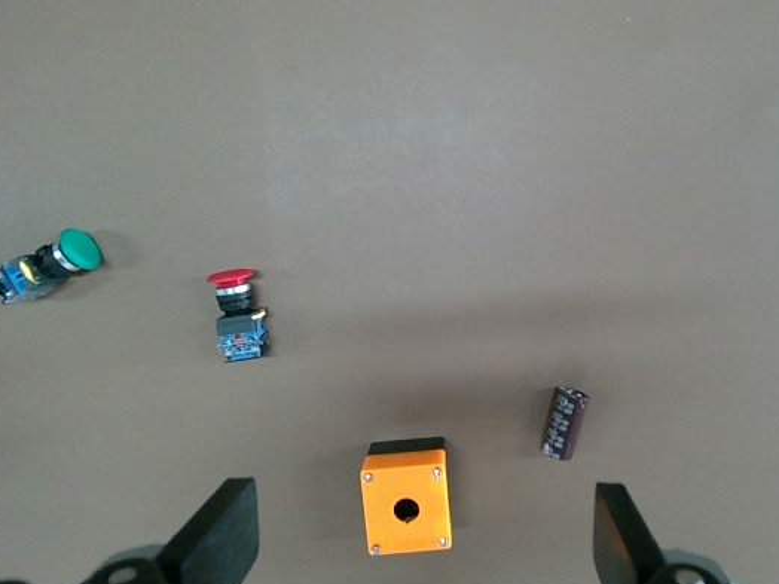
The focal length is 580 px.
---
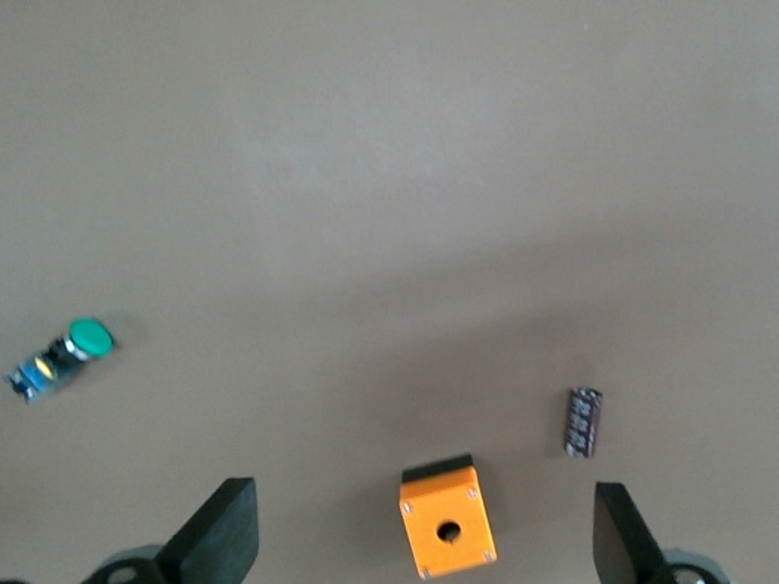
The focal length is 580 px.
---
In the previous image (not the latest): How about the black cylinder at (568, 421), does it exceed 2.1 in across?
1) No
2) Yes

1

